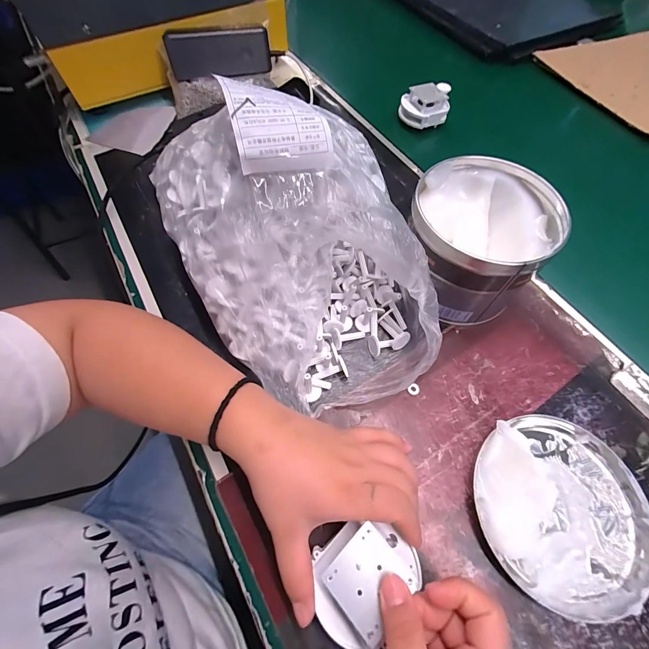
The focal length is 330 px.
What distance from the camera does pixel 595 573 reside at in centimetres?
24.6

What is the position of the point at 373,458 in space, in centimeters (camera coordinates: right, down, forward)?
(3.5, 9.5, 24.6)

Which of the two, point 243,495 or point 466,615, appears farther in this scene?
point 243,495

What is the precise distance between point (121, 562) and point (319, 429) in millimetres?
162

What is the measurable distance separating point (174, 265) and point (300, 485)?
266mm

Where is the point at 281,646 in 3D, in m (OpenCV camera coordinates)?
(-0.027, 0.207, 0.231)

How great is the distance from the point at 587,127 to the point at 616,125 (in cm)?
3.9

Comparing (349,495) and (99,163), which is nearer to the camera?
(349,495)

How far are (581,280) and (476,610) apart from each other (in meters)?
0.796

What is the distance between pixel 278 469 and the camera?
222 mm

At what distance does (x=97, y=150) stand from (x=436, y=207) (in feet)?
1.519

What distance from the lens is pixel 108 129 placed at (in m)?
0.468

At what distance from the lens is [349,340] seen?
0.324 meters

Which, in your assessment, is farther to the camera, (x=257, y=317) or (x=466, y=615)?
(x=257, y=317)

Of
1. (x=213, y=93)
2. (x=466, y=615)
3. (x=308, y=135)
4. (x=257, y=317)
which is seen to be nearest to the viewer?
(x=466, y=615)

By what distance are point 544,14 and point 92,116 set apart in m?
0.907

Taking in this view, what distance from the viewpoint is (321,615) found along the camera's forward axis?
216 millimetres

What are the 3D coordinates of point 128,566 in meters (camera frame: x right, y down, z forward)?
(-0.136, 0.167, 0.248)

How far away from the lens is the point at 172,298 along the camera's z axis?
35.0cm

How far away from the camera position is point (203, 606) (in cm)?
33.7

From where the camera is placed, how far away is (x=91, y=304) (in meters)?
0.282

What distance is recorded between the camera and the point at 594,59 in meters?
0.597

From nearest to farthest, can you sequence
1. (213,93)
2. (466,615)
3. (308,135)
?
1. (466,615)
2. (308,135)
3. (213,93)
